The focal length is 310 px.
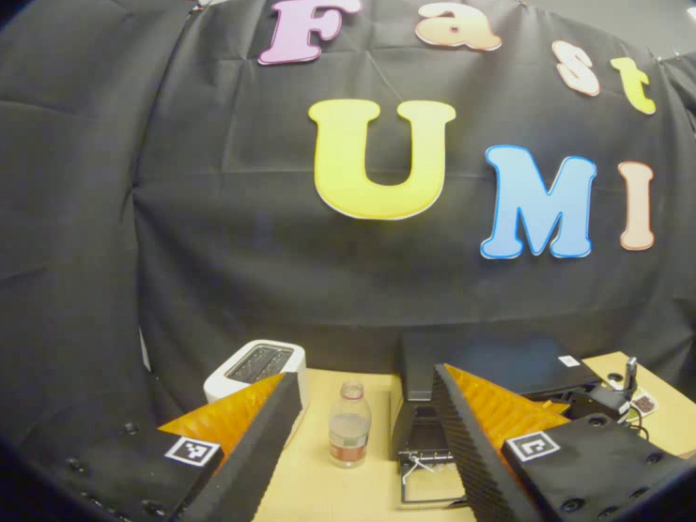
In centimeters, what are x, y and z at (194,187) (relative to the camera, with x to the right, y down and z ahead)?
(-40.6, -21.3, 69.7)

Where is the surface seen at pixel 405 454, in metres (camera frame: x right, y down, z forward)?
(0.093, 0.384, 0.412)

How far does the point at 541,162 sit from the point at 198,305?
1033 mm

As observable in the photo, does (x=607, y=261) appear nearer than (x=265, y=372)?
No

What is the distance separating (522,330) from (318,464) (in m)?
0.630

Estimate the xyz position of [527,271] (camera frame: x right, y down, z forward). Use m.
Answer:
(0.459, 0.039, 0.675)

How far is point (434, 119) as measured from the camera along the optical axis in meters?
0.630

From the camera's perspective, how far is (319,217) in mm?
694

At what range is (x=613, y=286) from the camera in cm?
65.2

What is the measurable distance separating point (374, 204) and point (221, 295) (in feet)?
1.580

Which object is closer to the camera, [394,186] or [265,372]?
[265,372]

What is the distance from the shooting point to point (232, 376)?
448mm

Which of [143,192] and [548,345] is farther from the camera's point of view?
[143,192]

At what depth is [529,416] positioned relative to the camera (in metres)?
0.082

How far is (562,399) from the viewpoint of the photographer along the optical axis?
0.355 m

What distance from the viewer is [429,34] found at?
0.582 metres

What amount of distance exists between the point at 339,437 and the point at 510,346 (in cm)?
37.5

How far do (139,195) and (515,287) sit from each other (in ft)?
3.488

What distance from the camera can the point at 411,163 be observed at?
2.188ft

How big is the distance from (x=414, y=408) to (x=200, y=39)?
3.994 ft

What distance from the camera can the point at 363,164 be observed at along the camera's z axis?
26.33 inches
